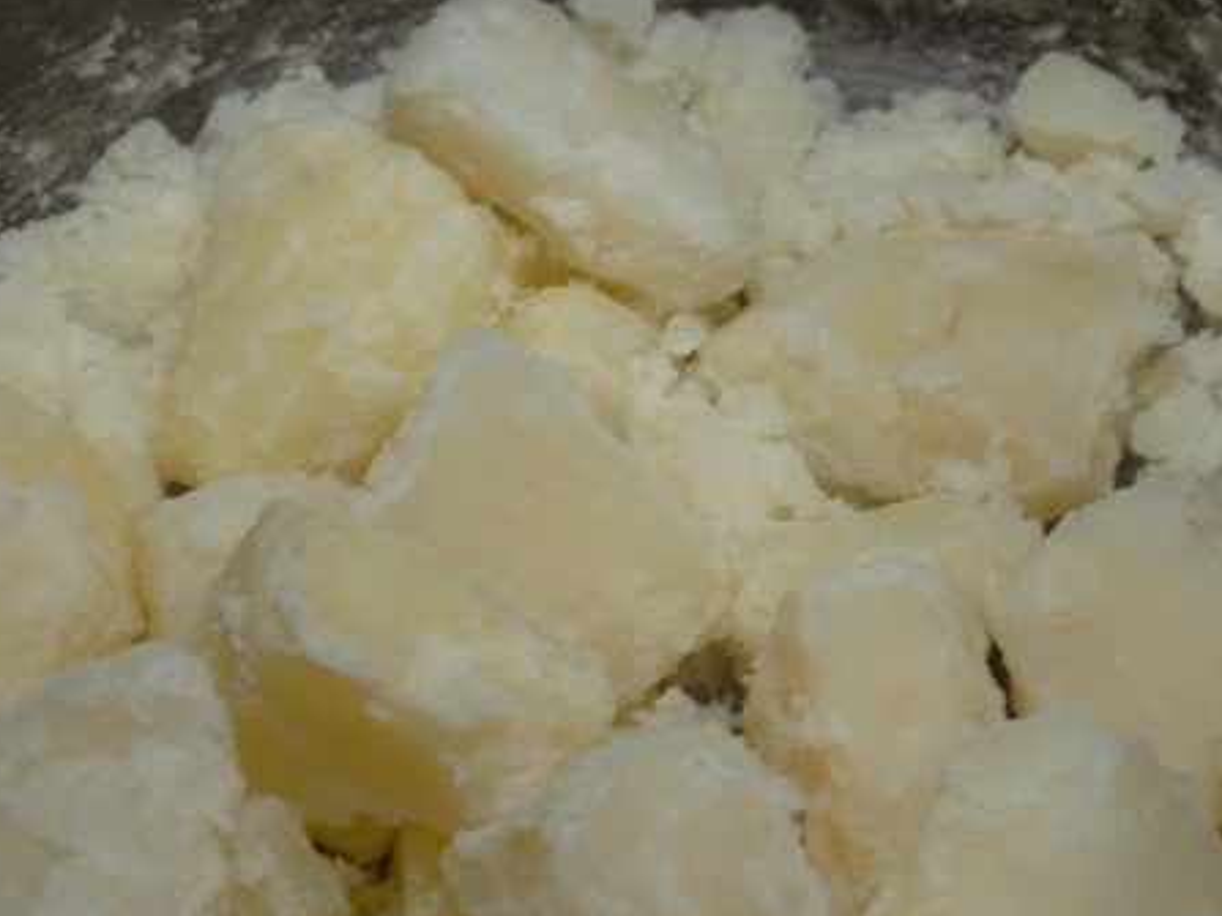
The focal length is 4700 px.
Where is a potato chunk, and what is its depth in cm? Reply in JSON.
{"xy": [955, 359], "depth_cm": 58.2}
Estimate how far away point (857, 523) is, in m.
0.579
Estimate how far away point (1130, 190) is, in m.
0.619
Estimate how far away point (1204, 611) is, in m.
0.555
